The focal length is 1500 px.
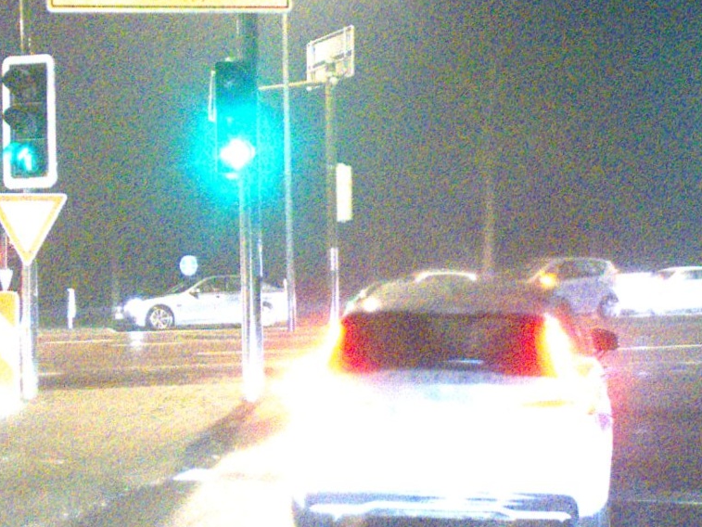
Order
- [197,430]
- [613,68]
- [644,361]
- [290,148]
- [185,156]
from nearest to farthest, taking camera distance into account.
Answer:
[197,430]
[644,361]
[290,148]
[185,156]
[613,68]

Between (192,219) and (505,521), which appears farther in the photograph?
(192,219)

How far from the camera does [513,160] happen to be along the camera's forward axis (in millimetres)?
53524

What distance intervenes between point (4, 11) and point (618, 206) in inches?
2104

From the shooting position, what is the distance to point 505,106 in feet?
170

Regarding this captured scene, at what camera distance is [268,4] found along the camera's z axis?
1553 centimetres

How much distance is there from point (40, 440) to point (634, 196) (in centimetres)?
5447

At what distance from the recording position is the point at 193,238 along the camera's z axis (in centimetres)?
5134

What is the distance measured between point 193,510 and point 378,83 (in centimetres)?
5590

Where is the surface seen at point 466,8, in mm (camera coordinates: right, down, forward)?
(4084, -8543, 52850)

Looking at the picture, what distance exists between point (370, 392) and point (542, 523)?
1083mm

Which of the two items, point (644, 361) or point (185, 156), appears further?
point (185, 156)

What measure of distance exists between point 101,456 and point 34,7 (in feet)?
18.8

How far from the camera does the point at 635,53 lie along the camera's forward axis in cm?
6701

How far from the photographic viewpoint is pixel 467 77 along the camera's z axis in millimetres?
52749

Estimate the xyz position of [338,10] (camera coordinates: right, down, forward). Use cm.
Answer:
(-13, -250, 1555)

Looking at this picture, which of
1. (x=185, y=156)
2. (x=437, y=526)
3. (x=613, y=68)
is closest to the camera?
(x=437, y=526)

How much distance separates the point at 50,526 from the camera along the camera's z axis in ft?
29.3

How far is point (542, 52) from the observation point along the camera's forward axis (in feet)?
172

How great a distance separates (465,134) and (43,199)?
35997 millimetres

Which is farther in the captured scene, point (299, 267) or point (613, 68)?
point (613, 68)

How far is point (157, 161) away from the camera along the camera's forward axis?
61740 millimetres

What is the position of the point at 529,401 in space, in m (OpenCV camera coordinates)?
(0.91, 0.67, 7.61)
